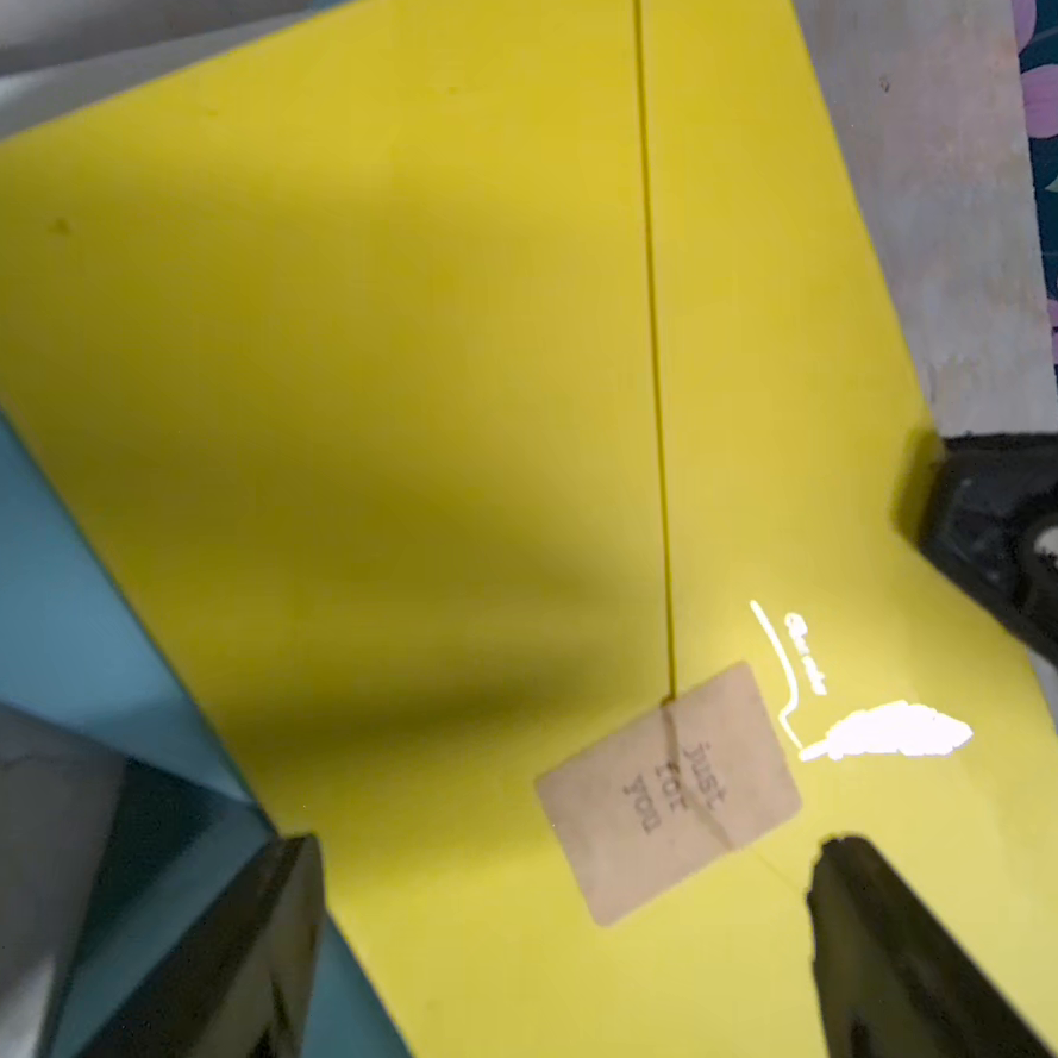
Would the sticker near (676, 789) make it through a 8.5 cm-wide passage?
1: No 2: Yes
2
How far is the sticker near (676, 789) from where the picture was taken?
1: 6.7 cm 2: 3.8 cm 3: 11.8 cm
3
